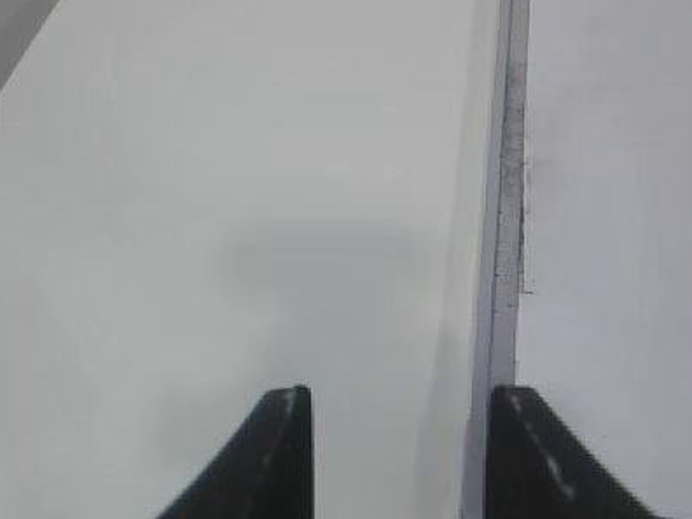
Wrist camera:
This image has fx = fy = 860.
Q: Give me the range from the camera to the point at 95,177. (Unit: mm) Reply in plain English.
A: The estimated depth of the point at 95,177 from the camera is 455 millimeters.
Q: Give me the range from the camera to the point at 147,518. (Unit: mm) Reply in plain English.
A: The estimated depth of the point at 147,518 from the camera is 341 millimeters.
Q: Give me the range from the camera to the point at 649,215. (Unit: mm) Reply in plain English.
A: The estimated depth of the point at 649,215 from the camera is 404 millimeters.
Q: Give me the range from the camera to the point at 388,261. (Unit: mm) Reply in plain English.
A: The estimated depth of the point at 388,261 from the camera is 404 millimeters.
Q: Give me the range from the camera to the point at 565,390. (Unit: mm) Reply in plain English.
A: The estimated depth of the point at 565,390 from the camera is 354 millimeters.
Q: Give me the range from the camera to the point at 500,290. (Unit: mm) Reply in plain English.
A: The estimated depth of the point at 500,290 from the camera is 388 millimeters.
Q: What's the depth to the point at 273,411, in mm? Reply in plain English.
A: The scene depth at the point at 273,411 is 108 millimeters.
